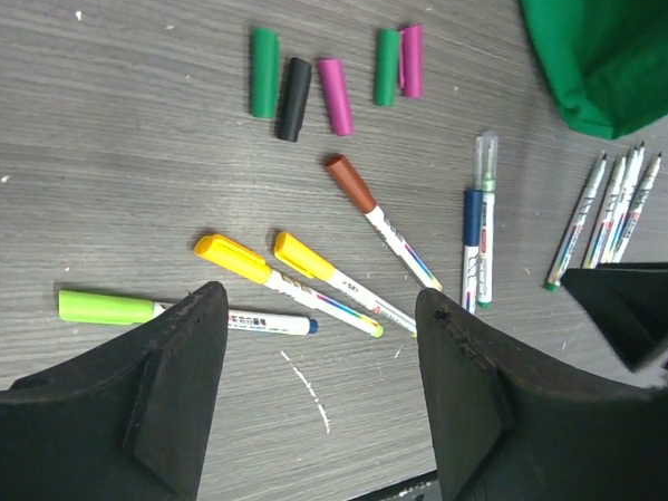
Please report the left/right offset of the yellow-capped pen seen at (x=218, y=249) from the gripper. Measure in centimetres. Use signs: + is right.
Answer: -5.2
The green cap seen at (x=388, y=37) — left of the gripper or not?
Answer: No
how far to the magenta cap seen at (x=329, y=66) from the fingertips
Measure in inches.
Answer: 5.8
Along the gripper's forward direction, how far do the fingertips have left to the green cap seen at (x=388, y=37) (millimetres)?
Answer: 175
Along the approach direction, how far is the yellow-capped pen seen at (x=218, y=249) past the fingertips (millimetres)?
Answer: 66
